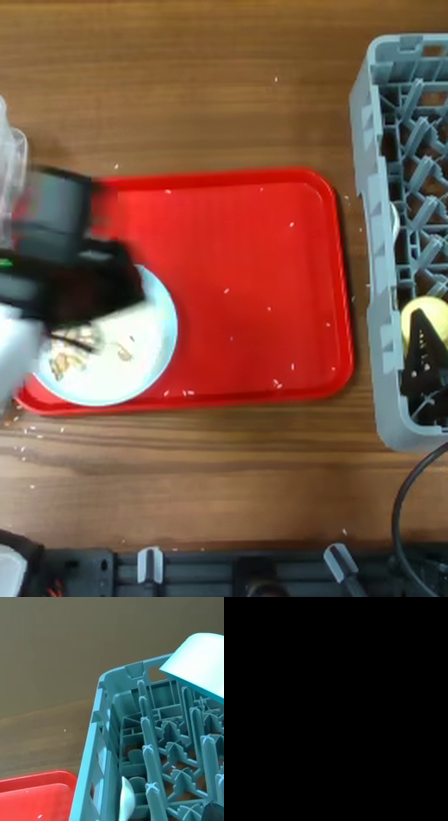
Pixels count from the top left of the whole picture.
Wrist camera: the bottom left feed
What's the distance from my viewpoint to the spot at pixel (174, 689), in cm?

47.2 centimetres

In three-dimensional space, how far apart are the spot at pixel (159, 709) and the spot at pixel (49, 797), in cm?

22.4 centimetres

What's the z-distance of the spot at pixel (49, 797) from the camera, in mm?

376 millimetres

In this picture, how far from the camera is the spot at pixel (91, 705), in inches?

24.0 inches

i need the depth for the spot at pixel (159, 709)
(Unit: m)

0.472 metres

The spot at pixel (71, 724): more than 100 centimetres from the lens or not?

no

